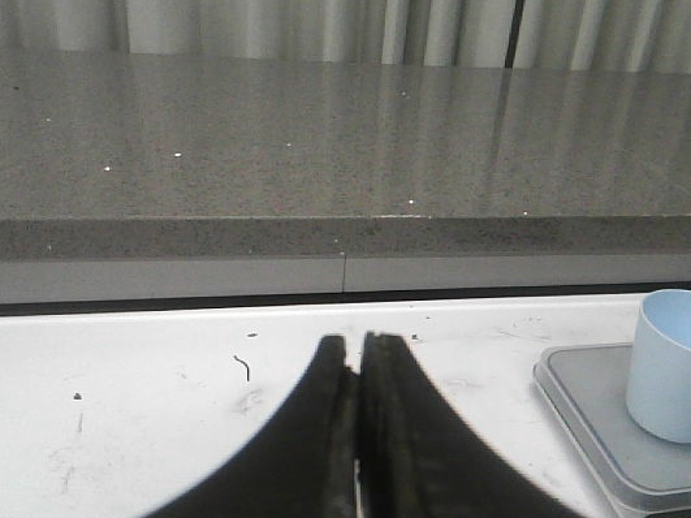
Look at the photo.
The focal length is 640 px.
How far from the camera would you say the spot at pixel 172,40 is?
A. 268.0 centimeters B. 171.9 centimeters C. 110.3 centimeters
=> C
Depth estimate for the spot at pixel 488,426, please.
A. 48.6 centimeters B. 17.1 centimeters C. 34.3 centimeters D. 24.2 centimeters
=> A
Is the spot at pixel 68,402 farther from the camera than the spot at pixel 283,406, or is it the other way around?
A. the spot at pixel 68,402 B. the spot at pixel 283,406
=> A
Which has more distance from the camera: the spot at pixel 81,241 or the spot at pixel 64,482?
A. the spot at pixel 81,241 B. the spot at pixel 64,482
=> A
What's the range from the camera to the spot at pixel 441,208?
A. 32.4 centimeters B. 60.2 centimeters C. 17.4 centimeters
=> B
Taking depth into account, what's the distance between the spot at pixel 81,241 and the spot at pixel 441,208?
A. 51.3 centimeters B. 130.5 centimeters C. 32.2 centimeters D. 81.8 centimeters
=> C
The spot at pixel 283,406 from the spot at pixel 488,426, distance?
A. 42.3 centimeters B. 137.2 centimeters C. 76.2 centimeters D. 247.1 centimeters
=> A
